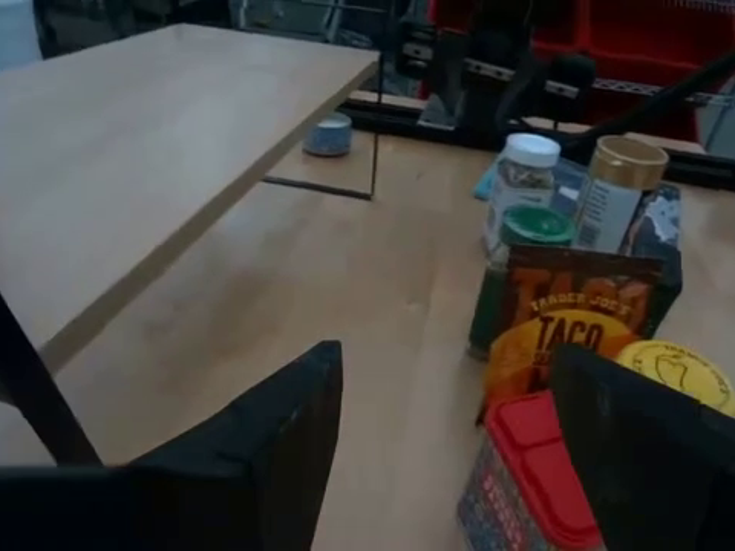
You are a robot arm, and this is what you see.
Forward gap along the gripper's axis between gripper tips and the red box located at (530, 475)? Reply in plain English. About 58mm, forward only.
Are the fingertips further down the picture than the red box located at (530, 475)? No.
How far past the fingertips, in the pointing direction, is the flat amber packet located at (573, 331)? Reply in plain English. That'd be 142mm.
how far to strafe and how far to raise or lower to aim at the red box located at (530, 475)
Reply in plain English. Shift it 39mm to the right and 82mm down.
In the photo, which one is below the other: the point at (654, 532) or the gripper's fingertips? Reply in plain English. The point at (654, 532) appears below the gripper's fingertips in the photo.
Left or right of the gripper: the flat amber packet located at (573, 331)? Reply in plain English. Right, judging by the image.
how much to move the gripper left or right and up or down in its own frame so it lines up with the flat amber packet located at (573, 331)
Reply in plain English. Shift 80mm to the right and 60mm down.
